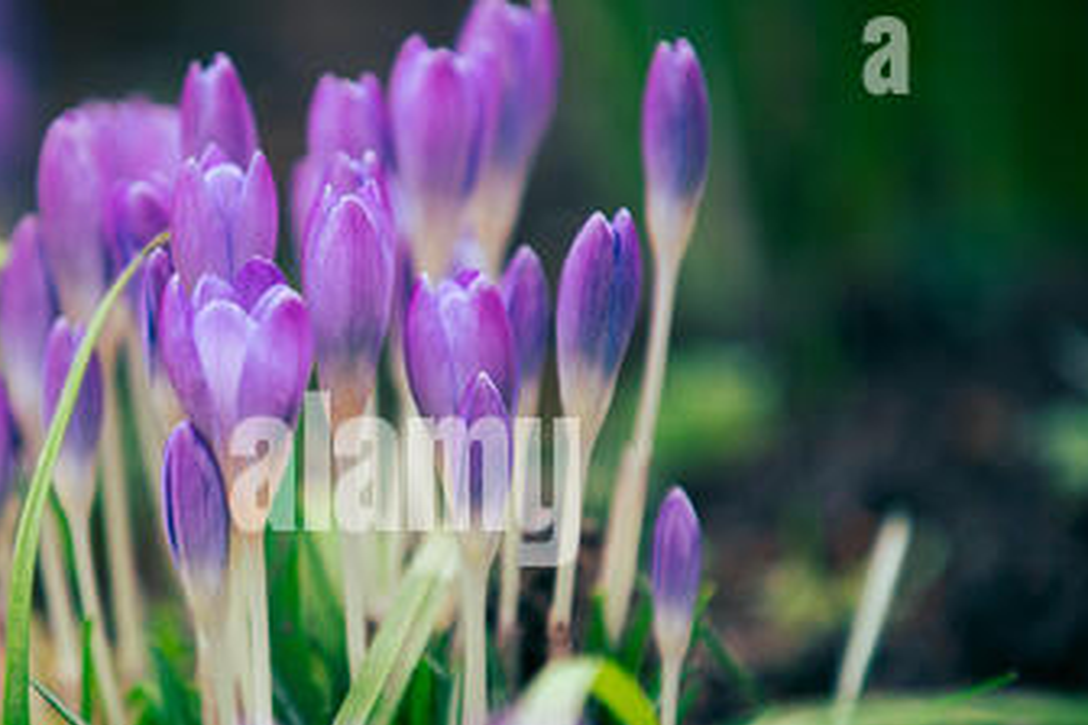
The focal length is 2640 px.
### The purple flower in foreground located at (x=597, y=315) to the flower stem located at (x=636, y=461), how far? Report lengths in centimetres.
3.9

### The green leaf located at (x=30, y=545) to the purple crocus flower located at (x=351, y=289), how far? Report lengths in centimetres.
6.8

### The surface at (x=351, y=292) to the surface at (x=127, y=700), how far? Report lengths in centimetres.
11.5

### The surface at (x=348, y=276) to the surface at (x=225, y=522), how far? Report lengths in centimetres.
4.4

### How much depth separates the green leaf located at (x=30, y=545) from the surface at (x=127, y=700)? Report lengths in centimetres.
6.8

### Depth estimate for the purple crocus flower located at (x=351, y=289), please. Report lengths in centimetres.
42.2

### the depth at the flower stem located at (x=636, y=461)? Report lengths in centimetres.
47.8

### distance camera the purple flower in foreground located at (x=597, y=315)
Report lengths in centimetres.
44.9

